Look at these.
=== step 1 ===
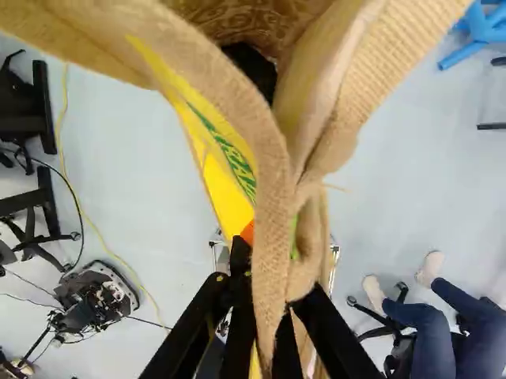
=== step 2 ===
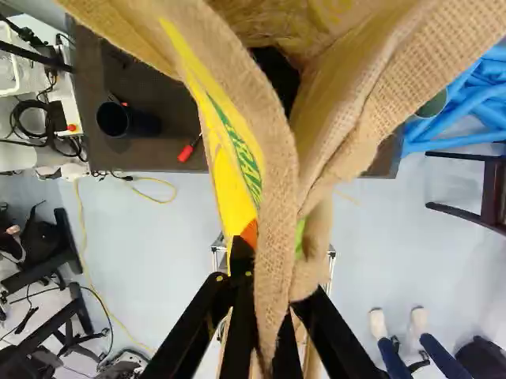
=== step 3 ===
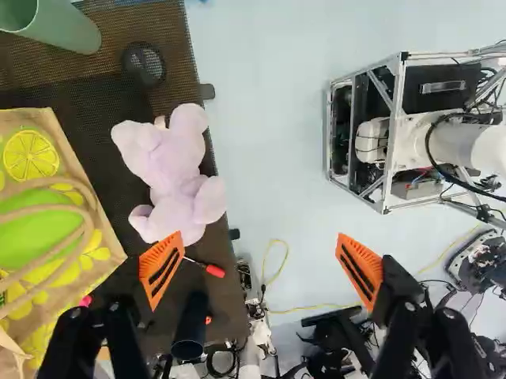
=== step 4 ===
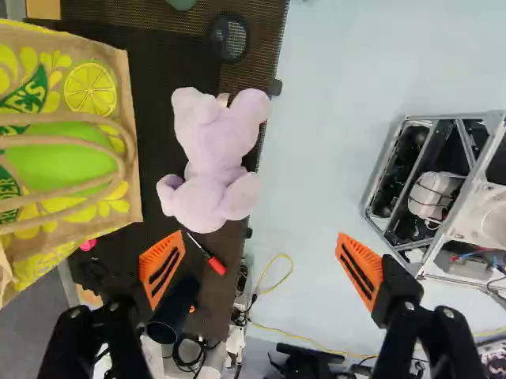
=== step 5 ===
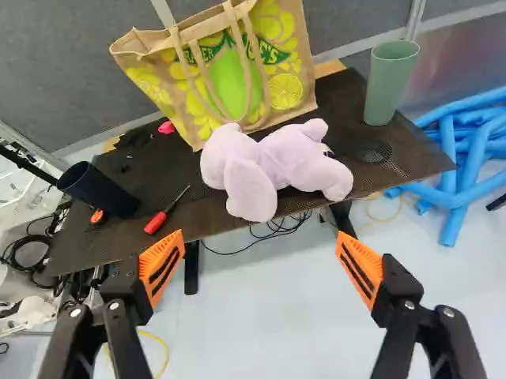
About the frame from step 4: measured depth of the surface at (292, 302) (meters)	1.52
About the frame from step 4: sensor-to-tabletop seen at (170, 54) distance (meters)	0.41
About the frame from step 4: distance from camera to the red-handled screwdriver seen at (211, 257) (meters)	0.58
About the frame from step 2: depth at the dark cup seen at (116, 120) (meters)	0.52
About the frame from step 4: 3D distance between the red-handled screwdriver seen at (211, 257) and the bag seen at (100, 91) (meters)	0.49
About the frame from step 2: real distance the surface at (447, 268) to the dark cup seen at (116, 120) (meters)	2.17
